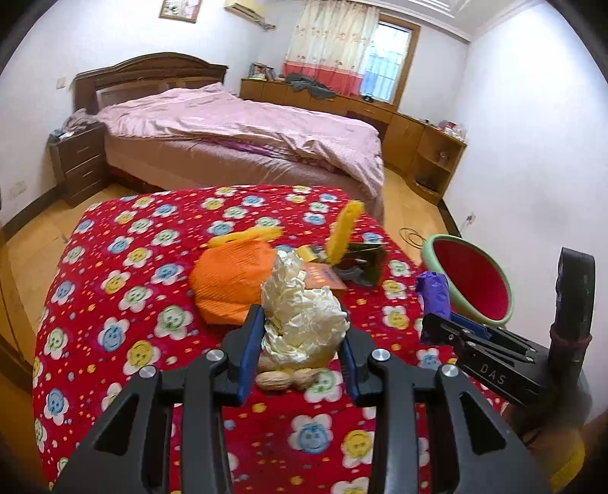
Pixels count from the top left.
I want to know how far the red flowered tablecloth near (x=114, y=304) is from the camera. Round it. 20 cm
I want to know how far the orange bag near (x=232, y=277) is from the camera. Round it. 21 cm
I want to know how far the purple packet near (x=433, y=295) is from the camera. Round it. 20 cm
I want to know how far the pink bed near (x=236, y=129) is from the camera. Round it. 100 cm
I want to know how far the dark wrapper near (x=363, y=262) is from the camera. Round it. 31 cm
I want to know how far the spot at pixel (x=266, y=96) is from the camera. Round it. 290 cm
